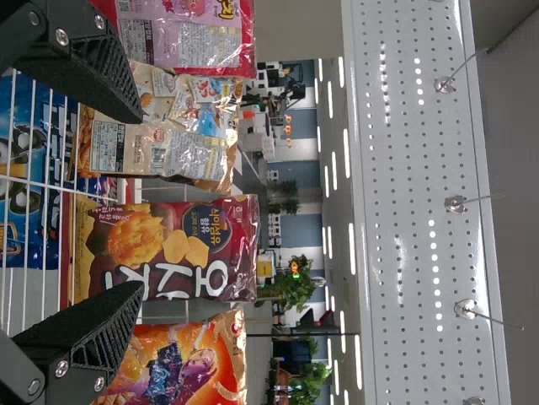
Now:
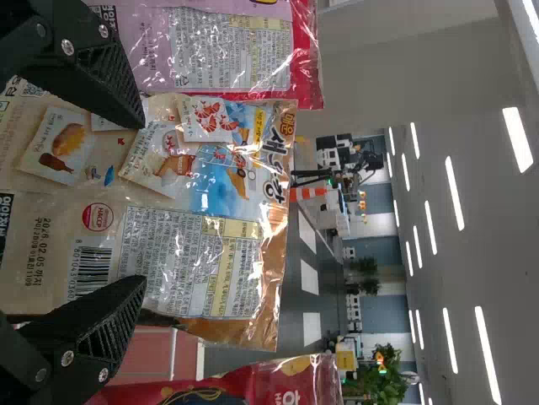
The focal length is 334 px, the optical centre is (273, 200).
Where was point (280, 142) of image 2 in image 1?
[235, 99]
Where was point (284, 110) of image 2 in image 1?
[237, 82]
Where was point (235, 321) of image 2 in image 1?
[214, 181]
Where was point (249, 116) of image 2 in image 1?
[221, 88]
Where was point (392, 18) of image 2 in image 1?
out of view
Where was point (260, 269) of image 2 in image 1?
[225, 159]
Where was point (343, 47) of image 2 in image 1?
out of view
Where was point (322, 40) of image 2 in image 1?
out of view
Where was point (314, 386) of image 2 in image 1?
[248, 206]
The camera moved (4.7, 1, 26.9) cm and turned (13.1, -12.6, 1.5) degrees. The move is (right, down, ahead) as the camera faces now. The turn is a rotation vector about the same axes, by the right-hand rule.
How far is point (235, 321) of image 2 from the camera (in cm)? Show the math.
In image 1: (214, 181)
Lens distortion: small
Corrected for the turn = (214, 181) rotated by (-13.1, 12.6, -1.5) degrees = (289, 259)
Parallax in y = 259 − 321 = -62 px
Pixels from centre = 259 − 200 = 59 px
Depth = (focal length × move down − pixels from centre × move ahead) / parallax = (334 × 1 − 59 × 26.9) / (-62) = (334 − 1587.1) / (-62) = -1253.1 / (-62) = 20.2 cm
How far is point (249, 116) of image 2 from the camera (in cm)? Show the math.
In image 1: (221, 88)
Lens distortion: small
Corrected for the turn = (221, 88) rotated by (-13.1, 12.6, -1.5) degrees = (294, 170)
Parallax in y = 170 − 116 = 54 px
Pixels from centre = 170 − 200 = -30 px
Depth = (focal length × move down − pixels from centre × move ahead) / parallax = (334 × 1 − (-30) × 26.9) / 54 = (334 − (-807)) / 54 = 1141 / 54 = 21.1 cm
